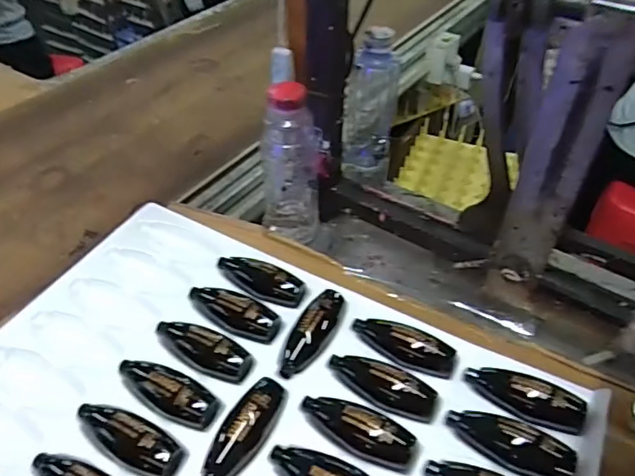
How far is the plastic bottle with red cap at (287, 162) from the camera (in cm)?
61.2
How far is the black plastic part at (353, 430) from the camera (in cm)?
45.3
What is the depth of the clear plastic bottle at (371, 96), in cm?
62.9
